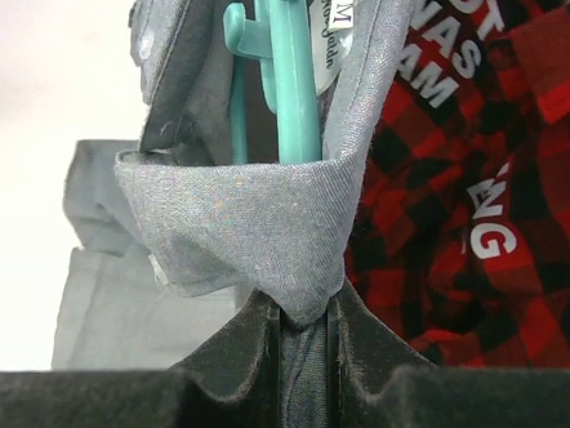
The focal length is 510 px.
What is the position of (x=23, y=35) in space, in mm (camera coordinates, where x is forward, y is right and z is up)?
(716, -360, 247)

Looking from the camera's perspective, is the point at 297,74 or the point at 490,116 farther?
the point at 490,116

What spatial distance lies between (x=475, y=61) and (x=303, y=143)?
1.297 feet

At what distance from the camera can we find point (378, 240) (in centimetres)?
54.9

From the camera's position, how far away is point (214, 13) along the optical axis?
6.98 inches

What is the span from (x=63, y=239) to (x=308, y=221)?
594 millimetres

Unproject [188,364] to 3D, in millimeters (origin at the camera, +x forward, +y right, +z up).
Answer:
(81, -15, -24)

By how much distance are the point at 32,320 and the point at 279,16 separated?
0.589 m

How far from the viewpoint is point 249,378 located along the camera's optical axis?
7.0cm

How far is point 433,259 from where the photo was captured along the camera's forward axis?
466mm

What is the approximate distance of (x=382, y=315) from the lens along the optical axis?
1.740 ft

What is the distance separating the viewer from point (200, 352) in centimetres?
8.6

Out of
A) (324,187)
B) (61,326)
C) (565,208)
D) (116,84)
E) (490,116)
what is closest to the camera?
(324,187)

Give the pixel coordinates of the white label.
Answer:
[335, 25]

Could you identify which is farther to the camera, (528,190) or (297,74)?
(528,190)

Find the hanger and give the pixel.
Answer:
[294,76]

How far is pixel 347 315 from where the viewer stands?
10.3cm

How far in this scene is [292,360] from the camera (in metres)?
0.113

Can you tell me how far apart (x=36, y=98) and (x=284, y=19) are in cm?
65.5
